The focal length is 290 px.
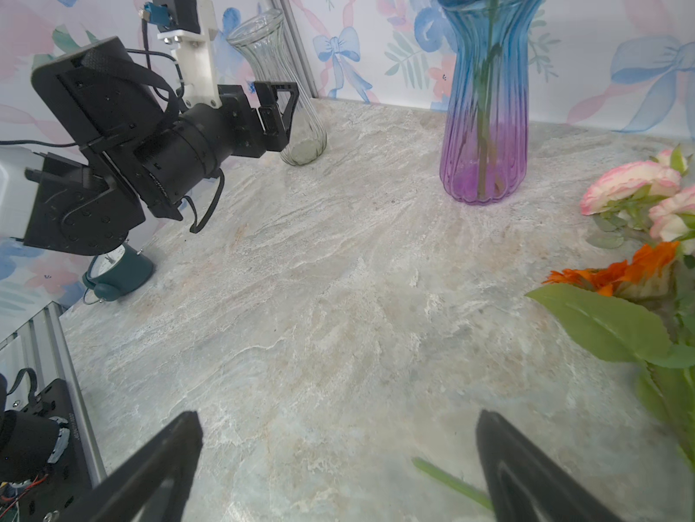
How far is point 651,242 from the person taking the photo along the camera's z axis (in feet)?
0.981

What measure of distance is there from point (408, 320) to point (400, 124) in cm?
39.1

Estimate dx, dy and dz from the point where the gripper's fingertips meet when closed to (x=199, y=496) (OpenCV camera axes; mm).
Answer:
(-37, 11, -14)

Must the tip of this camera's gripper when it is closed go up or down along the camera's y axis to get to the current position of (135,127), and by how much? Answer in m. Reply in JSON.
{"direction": "up", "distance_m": 0.155}

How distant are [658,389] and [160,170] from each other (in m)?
0.435

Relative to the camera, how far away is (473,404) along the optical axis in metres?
0.269

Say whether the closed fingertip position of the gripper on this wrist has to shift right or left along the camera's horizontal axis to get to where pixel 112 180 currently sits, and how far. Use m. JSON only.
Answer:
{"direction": "left", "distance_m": 0.195}

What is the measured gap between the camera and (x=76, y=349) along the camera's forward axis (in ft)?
1.483

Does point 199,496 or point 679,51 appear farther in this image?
point 679,51

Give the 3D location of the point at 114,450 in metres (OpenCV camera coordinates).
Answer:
(-0.275, 0.210, 0.335)

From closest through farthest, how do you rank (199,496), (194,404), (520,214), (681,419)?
(199,496)
(681,419)
(194,404)
(520,214)

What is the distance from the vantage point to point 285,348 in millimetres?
353

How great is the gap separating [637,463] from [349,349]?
0.797 feet

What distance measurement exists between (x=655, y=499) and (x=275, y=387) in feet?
1.045

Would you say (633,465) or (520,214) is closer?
(633,465)

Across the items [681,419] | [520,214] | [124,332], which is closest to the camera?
[681,419]

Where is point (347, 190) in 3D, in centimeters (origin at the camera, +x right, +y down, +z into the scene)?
(-0.2, -11.2, 49.7)

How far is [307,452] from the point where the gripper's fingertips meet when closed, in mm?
226

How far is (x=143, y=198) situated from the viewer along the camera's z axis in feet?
0.873

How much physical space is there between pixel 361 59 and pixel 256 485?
711mm

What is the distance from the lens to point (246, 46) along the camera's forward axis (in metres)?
0.432

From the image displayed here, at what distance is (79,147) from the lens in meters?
0.228

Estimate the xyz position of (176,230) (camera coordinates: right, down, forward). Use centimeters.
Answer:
(-34.1, -5.7, 57.1)

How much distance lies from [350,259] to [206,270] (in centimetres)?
24.7

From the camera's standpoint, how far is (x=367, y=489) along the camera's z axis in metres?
0.253

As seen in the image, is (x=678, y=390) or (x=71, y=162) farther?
(x=71, y=162)

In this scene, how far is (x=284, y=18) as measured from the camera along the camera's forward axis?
664 millimetres
